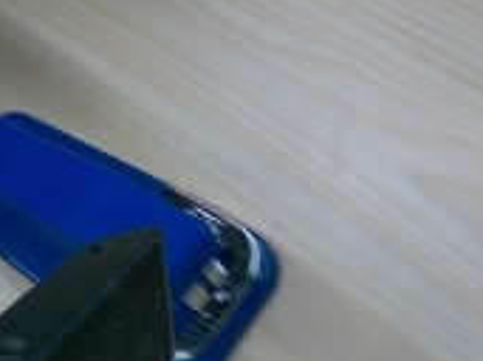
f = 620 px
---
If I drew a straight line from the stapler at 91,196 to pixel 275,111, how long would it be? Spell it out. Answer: Three inches
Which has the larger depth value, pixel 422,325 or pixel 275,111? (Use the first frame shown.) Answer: Pixel 275,111
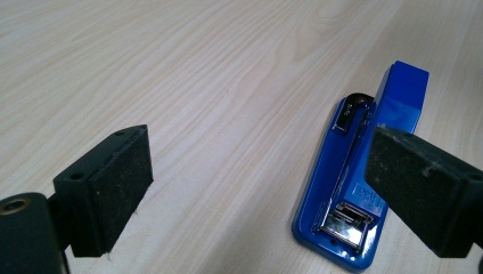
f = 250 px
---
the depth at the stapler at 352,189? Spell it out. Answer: Five inches
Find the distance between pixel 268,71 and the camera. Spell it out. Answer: Nine inches
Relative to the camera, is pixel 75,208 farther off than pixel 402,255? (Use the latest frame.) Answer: No
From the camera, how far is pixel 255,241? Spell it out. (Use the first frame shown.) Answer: Nine inches
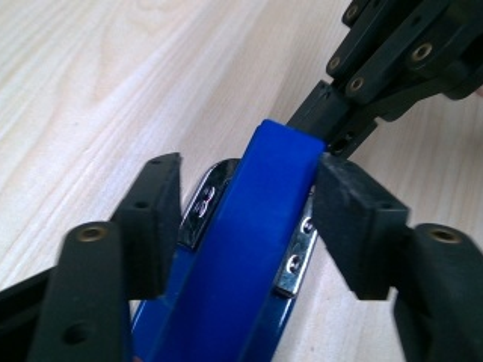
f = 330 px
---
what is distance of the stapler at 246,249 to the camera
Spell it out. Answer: Four inches
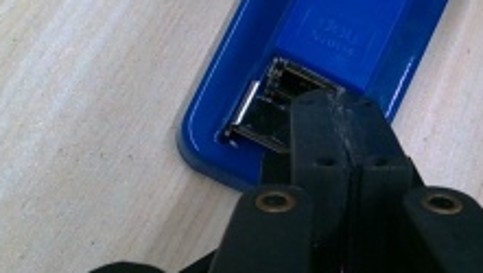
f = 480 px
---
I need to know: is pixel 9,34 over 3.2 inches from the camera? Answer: Yes
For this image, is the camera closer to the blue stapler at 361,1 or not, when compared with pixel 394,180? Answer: No
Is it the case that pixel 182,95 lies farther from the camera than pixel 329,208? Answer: Yes
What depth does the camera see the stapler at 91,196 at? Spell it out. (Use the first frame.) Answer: Eight inches
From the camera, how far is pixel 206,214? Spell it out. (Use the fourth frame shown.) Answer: Five inches
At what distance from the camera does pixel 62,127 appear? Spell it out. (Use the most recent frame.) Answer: Five inches
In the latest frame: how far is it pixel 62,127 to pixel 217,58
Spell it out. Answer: Two inches
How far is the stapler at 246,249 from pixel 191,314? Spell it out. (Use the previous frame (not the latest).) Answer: One inch
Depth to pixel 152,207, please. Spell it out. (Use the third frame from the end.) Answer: Six inches
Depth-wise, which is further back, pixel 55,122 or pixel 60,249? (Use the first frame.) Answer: Pixel 55,122
